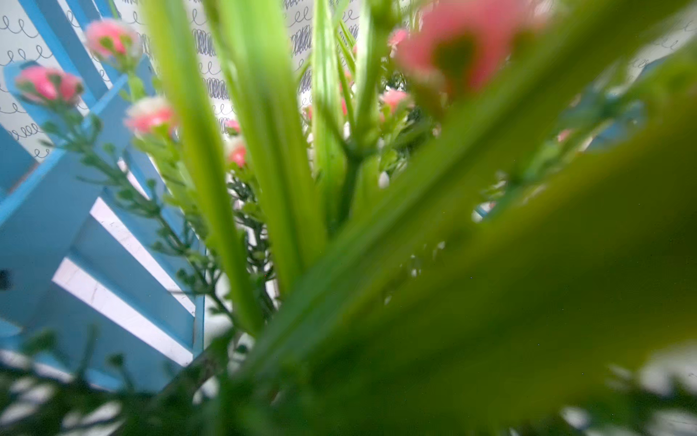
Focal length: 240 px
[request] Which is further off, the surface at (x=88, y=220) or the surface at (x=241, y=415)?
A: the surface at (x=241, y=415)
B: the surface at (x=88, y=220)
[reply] B: the surface at (x=88, y=220)
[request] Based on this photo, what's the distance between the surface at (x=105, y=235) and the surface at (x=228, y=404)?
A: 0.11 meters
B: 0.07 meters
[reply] A: 0.11 meters
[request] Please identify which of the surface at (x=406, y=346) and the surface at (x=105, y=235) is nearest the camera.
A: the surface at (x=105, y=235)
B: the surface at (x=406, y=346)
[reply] B: the surface at (x=406, y=346)
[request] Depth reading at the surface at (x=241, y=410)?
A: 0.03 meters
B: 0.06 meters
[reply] B: 0.06 meters
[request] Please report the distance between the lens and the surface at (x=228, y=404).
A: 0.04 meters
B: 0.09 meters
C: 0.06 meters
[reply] C: 0.06 meters
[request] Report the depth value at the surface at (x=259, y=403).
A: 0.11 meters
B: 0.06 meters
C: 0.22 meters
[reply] B: 0.06 meters
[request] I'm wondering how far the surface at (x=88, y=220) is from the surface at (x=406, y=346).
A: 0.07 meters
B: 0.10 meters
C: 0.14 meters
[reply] C: 0.14 meters
